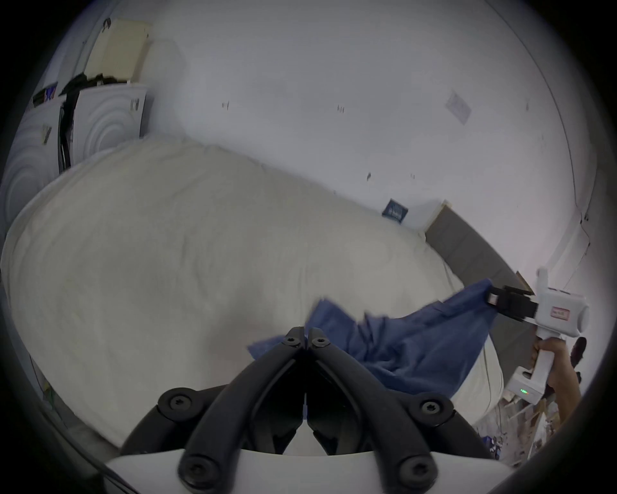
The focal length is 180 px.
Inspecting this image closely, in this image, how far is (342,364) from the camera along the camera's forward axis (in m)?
0.069

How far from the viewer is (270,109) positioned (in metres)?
0.796

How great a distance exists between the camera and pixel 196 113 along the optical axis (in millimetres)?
696

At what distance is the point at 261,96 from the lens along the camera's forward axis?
29.05 inches

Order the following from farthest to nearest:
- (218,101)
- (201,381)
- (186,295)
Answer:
(218,101)
(186,295)
(201,381)

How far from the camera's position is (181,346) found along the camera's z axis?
233 mm

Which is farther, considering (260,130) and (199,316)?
(260,130)

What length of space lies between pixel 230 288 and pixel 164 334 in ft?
0.556

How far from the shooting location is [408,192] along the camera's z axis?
103.8 centimetres

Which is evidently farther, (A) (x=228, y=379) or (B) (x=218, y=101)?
(B) (x=218, y=101)

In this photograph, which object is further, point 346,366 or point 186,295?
point 186,295

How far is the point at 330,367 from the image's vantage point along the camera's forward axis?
6.9cm

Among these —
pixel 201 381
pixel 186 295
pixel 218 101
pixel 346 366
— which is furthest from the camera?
pixel 218 101

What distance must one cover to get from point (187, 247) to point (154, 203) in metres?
0.241

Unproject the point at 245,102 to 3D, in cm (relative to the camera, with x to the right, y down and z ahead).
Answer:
(-33.8, -78.3, 74.0)

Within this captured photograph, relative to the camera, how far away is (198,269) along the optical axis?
1.160 feet

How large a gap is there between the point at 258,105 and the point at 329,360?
1.112 meters

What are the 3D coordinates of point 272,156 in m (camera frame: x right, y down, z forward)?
(-0.216, -0.534, 0.974)

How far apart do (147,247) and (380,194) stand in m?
1.167

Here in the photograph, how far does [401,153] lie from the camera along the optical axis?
34.76 inches

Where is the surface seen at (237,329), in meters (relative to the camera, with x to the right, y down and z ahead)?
(-0.134, 0.152, 0.304)

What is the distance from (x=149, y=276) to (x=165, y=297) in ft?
0.217

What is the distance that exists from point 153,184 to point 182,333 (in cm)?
57.4
